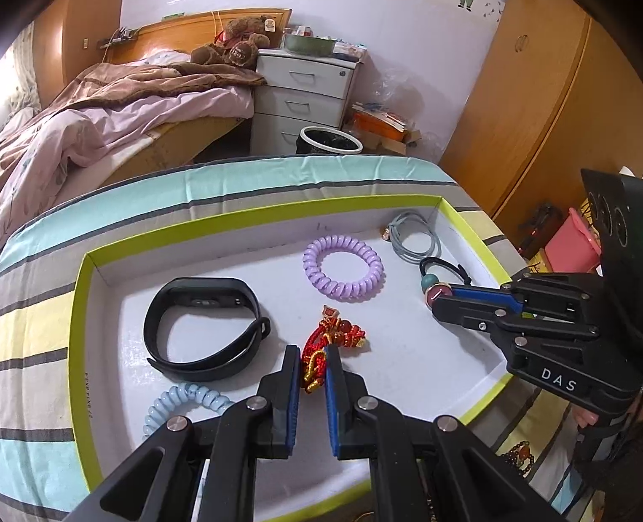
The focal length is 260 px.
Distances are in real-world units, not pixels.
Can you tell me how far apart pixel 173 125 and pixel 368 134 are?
909 mm

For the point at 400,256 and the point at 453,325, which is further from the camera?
the point at 400,256

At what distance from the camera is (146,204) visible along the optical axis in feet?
0.58

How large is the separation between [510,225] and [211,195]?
954 mm

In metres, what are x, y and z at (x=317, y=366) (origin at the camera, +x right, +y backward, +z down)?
(-0.002, -0.115, 0.050)

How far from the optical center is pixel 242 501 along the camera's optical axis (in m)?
0.04

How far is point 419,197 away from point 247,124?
1153 millimetres

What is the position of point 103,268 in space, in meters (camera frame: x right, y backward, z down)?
(-0.132, -0.117, 0.001)

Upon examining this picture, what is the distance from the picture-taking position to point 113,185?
0.18 metres

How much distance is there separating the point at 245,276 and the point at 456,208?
0.830 ft

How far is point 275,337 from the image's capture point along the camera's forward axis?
13.3cm

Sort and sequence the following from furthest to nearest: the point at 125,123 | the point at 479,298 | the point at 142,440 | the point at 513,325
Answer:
the point at 125,123 > the point at 479,298 > the point at 513,325 > the point at 142,440

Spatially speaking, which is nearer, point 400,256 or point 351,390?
point 351,390

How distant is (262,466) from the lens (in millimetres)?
88

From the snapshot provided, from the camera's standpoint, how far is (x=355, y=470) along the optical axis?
93 mm

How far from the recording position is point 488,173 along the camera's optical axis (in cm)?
81.8

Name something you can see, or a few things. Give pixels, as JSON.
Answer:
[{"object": "bin", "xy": [331, 141]}, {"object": "purple coil hair tie", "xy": [343, 268]}, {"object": "light blue coil tie", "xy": [181, 405]}, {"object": "black fitness band", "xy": [202, 328]}, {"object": "bed", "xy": [105, 109]}]

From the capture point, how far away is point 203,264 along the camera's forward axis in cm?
15.2
